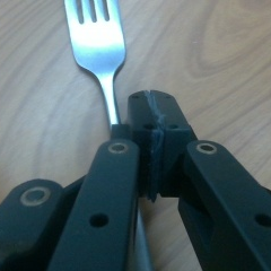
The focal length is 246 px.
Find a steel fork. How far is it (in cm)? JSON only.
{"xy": [97, 34], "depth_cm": 11.1}
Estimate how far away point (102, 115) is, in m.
0.11
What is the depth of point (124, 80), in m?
0.11
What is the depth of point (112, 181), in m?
0.07
